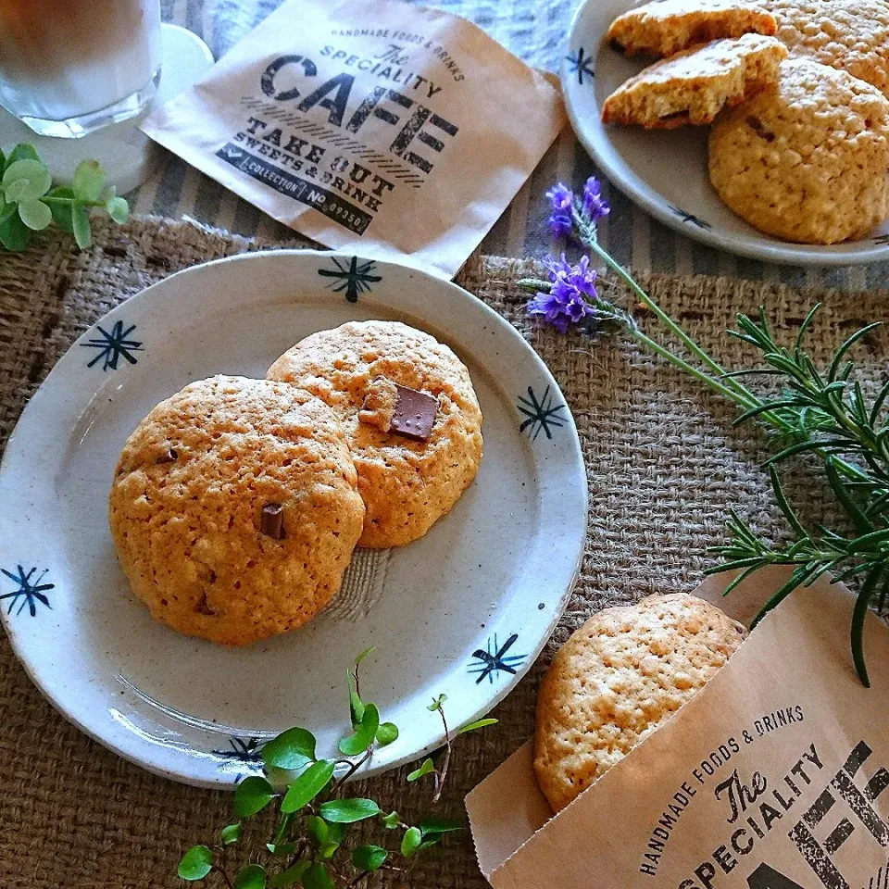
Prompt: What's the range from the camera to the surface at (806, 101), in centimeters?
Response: 43.7 centimeters

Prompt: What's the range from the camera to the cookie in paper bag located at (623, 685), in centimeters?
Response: 35.5 centimeters

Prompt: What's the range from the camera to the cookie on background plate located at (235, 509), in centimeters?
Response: 35.0 centimeters

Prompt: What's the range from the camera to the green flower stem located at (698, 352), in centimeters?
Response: 41.6 centimeters

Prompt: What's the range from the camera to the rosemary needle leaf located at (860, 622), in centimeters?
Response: 35.9 centimeters

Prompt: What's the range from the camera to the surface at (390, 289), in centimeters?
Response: 41.5 centimeters

